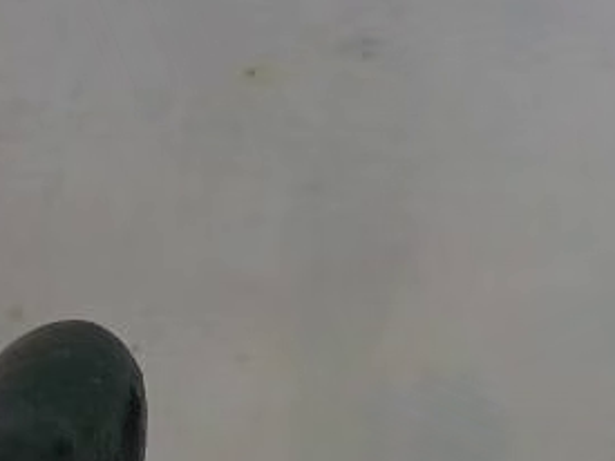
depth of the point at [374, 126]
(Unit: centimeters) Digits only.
66.8
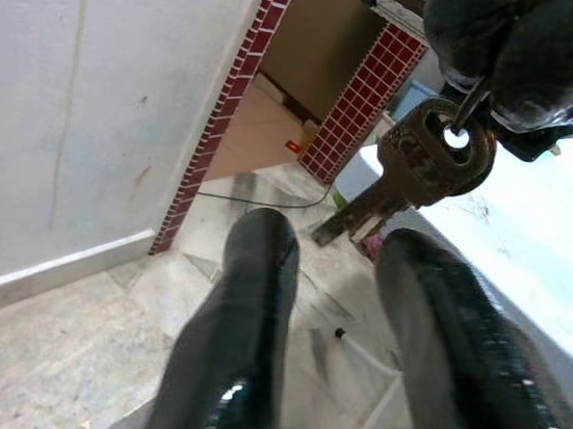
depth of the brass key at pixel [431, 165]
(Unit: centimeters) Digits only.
11.2
